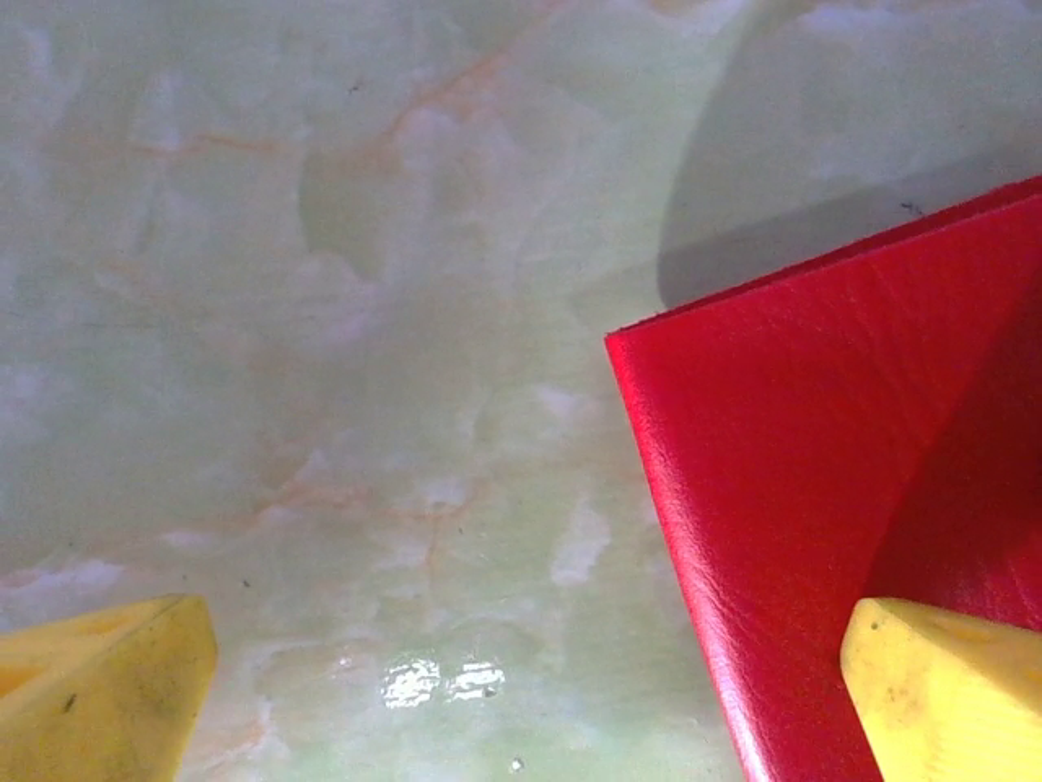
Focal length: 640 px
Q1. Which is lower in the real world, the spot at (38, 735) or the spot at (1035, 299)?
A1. The spot at (1035, 299)

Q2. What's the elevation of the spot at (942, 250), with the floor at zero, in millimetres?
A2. 16 millimeters

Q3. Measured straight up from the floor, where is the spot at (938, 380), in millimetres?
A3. 16 millimeters

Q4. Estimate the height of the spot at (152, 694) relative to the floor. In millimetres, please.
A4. 25 millimeters

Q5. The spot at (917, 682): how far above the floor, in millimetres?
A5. 30 millimeters

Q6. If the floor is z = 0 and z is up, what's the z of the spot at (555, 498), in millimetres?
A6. 0 millimeters

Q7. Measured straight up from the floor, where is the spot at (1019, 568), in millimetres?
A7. 17 millimeters

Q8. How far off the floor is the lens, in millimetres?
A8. 102 millimeters

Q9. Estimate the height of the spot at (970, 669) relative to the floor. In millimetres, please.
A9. 38 millimeters

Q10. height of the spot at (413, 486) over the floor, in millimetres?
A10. 0 millimeters

